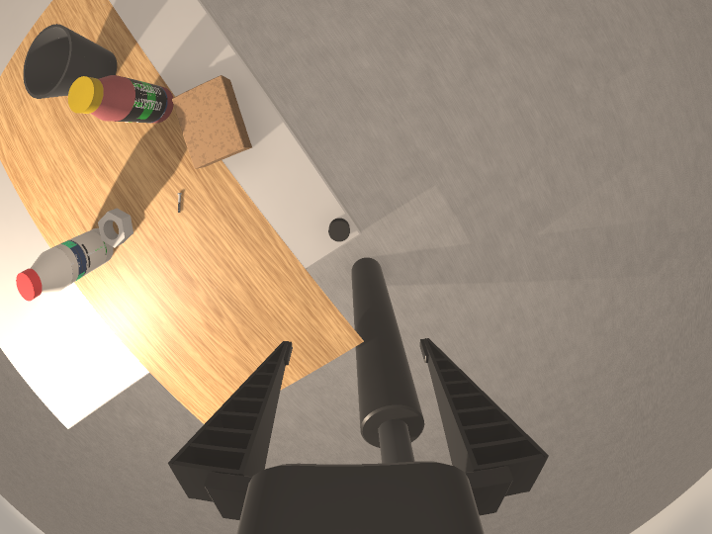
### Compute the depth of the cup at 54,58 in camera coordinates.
23.6 cm

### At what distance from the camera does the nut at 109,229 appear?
35.3 cm

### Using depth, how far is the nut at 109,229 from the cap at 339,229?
28.3 cm

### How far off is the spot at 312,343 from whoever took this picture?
42.0 cm

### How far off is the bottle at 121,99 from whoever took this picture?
22.7 cm

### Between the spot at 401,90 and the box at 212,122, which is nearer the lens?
the box at 212,122

